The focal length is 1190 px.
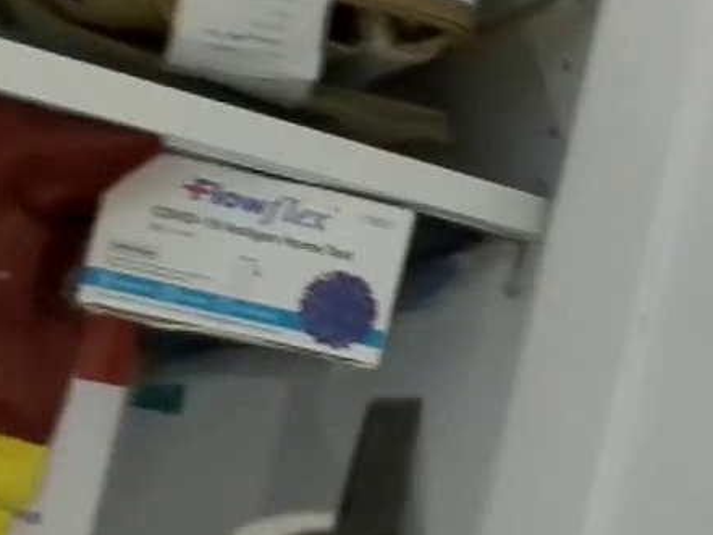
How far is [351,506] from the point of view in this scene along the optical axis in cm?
12.7

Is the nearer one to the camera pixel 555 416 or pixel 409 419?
pixel 409 419

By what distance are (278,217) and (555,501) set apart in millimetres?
149

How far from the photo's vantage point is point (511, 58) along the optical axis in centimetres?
54.1

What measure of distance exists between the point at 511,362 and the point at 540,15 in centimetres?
15.6

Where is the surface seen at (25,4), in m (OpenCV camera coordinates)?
(-0.113, -0.091, 0.435)

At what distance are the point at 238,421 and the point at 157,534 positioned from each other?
7.8cm

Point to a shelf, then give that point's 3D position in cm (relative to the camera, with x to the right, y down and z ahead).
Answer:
(5, 68), at (-10.9, -6.3, 39.7)

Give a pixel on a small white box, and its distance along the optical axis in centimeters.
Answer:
(249, 261), 45.7 centimeters

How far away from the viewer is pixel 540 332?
46.0 cm

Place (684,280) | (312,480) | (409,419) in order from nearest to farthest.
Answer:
1. (409,419)
2. (684,280)
3. (312,480)

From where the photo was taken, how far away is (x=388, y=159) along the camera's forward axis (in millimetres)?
447

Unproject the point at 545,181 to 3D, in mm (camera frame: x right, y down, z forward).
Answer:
(79, -36, 488)

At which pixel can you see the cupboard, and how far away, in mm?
(461, 404), 514 mm

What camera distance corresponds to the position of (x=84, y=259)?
0.462 metres

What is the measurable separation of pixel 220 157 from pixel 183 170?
0.026m

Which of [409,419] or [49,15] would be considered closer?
[409,419]

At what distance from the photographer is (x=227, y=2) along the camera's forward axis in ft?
1.405

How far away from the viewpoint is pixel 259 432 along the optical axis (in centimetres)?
70.0

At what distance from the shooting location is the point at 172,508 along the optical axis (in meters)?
0.692
